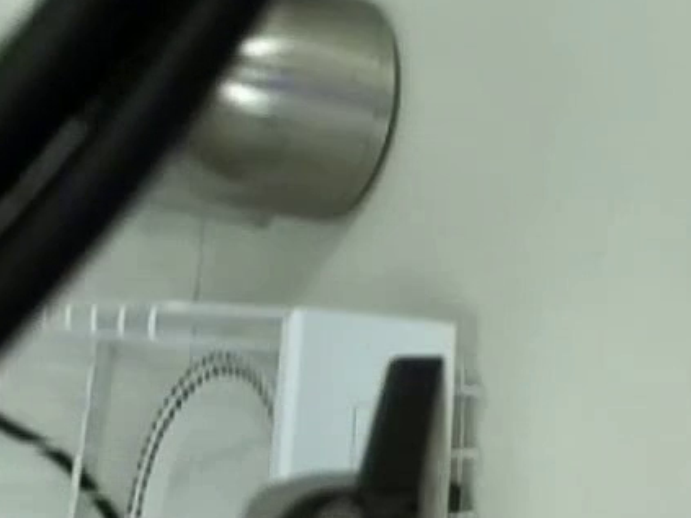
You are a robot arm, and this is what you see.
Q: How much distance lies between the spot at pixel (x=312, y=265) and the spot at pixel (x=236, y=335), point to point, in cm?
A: 11 cm.
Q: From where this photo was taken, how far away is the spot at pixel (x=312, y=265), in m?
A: 0.91 m.
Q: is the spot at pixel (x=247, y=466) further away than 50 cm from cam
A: Yes.
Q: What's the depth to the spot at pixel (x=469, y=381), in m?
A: 0.71 m.
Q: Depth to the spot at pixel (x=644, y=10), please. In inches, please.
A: 24 in.
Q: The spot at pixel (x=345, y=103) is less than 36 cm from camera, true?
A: No.
